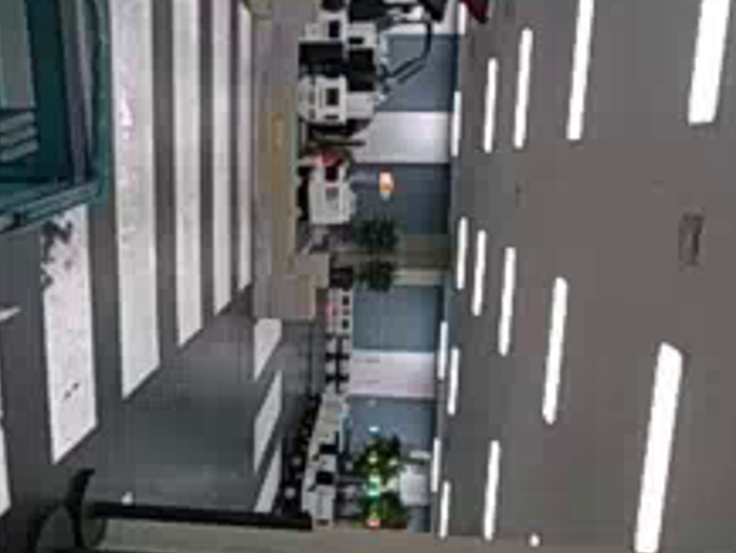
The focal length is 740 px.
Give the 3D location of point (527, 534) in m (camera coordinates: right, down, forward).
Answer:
(1.471, 2.430, 7.037)

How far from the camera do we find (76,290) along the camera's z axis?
2.580 m

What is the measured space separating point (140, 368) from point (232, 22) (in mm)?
3041

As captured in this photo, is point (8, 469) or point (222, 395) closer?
point (8, 469)

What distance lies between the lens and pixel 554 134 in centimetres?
704.9

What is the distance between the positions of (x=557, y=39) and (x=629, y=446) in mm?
4046

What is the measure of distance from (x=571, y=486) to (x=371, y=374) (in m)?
6.709

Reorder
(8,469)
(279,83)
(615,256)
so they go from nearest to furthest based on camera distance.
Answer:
(8,469), (615,256), (279,83)

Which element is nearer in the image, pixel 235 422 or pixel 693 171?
pixel 693 171

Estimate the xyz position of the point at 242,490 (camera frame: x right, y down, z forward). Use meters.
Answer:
(-1.106, 1.883, 6.286)

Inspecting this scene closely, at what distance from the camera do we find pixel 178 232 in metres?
4.001

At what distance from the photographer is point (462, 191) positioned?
1165.4 centimetres

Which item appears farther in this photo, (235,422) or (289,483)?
(289,483)

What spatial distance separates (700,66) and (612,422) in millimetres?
2253

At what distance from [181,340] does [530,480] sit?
167.58 inches

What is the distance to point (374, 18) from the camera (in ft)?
32.486

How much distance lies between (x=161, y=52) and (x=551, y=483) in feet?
15.596

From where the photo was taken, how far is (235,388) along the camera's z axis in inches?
231.70

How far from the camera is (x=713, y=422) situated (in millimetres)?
3659

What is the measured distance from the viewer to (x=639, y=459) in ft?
14.790

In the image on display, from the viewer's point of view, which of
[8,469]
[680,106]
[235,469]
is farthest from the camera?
[235,469]

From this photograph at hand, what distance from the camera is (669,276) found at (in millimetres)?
4287

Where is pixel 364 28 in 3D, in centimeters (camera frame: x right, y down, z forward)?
(-8.7, -317.1, 975.8)
